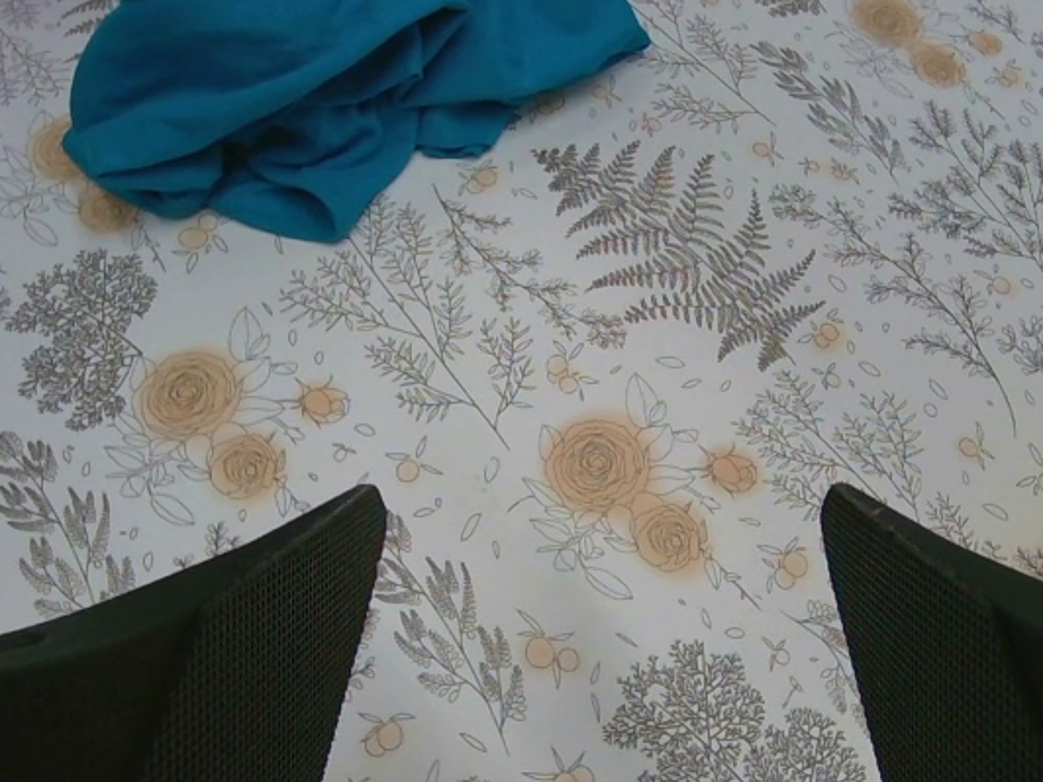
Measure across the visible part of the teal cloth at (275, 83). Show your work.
Physical size ≈ 21.0 cm
Edge pixels: (73, 83), (569, 83)
Size in the image = 569 − 73 = 496 px
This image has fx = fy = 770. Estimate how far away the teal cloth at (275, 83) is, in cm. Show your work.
Depth = focal length × physical size ÷ size in the image = 770 × 21.0 ÷ 496 = 32.6 cm
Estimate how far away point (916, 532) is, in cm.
11.7
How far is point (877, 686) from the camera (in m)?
0.120
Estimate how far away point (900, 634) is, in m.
0.111
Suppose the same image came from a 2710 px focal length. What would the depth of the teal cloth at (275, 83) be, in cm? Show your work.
Depth = focal length × physical size ÷ size in the image = 2710 × 21.0 ÷ 496 = 114.7 cm
